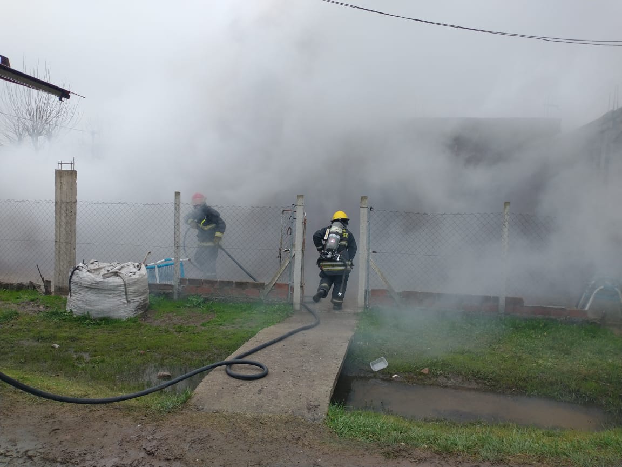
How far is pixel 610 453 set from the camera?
258 cm

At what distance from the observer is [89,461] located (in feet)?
8.00

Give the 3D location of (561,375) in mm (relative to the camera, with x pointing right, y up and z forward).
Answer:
(2158, -1224, 3943)

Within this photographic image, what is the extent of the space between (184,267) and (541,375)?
5.22 m

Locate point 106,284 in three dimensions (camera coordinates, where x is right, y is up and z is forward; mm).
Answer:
(-2362, -590, 5297)

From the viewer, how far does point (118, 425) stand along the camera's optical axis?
280 cm

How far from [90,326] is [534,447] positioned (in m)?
4.56

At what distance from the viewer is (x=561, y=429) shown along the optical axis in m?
3.27

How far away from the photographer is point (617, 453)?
259 cm

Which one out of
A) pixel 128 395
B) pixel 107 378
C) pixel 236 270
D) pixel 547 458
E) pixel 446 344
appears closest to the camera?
pixel 547 458

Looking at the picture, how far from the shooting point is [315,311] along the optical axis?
5.77m

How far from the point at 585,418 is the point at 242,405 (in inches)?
102

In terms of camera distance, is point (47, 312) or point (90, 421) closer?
point (90, 421)

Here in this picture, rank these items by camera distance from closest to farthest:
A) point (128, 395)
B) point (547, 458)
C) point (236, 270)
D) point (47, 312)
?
1. point (547, 458)
2. point (128, 395)
3. point (47, 312)
4. point (236, 270)

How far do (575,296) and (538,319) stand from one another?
1.67m

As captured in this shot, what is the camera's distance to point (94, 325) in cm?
521

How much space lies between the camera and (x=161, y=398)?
128 inches

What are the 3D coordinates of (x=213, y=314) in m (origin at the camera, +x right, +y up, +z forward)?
(-1.21, -1.01, 5.67)

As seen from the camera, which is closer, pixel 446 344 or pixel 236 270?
pixel 446 344

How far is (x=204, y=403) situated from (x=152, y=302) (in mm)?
3280

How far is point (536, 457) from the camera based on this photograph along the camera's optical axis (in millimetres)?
2541

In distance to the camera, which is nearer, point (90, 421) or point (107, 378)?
point (90, 421)

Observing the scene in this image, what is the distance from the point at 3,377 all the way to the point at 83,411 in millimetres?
526
